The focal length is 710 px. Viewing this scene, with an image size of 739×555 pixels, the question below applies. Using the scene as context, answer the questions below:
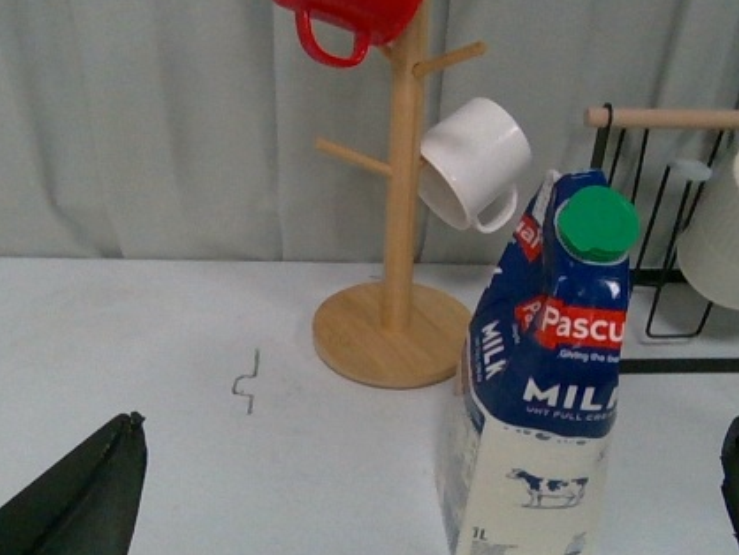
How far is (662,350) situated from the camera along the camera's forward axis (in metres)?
0.543

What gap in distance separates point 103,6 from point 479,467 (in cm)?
39.5

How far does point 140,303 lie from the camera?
58.3 cm

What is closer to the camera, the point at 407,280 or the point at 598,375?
the point at 598,375

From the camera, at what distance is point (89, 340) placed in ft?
1.768

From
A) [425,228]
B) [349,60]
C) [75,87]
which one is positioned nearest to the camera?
[349,60]

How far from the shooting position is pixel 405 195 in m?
0.473

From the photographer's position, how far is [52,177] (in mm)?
581

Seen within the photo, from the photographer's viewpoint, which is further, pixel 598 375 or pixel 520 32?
pixel 520 32

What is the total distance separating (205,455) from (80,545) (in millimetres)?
378

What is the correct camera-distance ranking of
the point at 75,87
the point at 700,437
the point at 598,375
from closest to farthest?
the point at 598,375 < the point at 700,437 < the point at 75,87

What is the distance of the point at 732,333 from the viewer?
566mm

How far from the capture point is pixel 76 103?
539 mm

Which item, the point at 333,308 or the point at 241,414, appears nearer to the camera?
the point at 241,414

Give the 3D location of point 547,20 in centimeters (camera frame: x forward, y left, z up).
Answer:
(49.9, -12.5, 18.2)

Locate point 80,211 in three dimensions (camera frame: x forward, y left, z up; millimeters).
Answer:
(603, 250, 57)

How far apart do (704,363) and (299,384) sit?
0.988ft

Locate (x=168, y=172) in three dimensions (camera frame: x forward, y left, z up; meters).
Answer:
(0.570, 0.163, 0.086)

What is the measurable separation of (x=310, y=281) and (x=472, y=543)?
306 millimetres

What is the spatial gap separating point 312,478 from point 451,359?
0.140 m

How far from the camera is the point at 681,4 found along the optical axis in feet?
1.654

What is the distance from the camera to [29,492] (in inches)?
3.14

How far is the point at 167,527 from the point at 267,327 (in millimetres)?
196
